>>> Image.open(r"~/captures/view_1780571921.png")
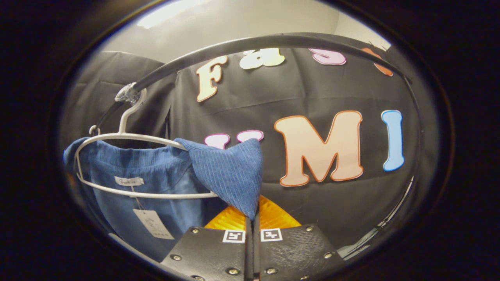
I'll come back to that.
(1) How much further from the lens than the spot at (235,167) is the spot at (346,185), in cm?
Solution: 25.1cm
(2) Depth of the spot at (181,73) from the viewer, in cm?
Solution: 78.9cm
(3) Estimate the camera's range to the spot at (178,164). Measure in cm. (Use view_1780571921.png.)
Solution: 14.2cm
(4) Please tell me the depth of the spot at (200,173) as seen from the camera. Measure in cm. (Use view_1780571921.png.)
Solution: 11.7cm
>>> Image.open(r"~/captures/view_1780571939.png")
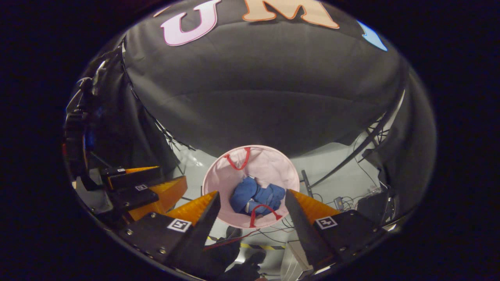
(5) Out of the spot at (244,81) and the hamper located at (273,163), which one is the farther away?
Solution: The hamper located at (273,163)
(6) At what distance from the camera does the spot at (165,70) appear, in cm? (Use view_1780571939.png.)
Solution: 38.7cm
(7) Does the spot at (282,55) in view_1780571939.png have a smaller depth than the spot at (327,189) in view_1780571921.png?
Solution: Yes
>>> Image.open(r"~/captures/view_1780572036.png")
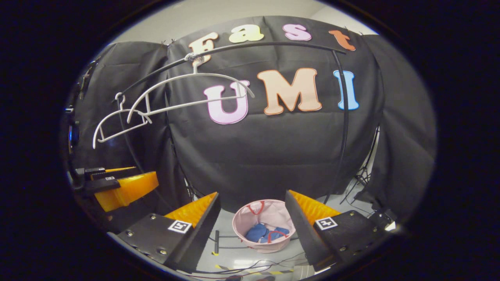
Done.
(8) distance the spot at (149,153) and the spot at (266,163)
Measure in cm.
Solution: 87.1cm
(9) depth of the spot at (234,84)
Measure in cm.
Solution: 71.4cm
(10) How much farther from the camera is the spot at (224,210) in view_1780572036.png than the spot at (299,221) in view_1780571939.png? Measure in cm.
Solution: 112.3cm
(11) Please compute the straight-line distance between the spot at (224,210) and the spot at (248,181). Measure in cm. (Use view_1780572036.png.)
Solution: 67.5cm
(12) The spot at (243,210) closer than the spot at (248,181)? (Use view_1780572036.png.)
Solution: Yes
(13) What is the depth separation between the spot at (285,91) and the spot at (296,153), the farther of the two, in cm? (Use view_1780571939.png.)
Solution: 44.2cm
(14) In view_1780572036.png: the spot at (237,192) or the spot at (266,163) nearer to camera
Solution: The spot at (266,163)
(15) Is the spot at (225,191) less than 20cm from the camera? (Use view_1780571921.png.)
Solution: Yes
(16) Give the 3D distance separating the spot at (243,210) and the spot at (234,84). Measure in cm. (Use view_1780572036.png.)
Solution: 92.0cm
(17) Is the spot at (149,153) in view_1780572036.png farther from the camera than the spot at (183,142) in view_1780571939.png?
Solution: No
